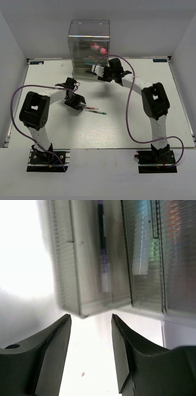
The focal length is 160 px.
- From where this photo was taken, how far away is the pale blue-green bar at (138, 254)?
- 19.5 centimetres.
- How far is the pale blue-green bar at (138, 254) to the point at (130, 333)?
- 12.5 centimetres.
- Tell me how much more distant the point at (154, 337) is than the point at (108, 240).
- 10.3 centimetres.
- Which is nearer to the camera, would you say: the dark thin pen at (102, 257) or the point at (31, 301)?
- The point at (31, 301).
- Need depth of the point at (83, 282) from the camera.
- 24.4 centimetres.
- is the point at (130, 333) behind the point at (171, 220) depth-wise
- No.
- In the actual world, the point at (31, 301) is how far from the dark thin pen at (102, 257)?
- 13.0 centimetres.
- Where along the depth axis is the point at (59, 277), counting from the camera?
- 22.2 centimetres.
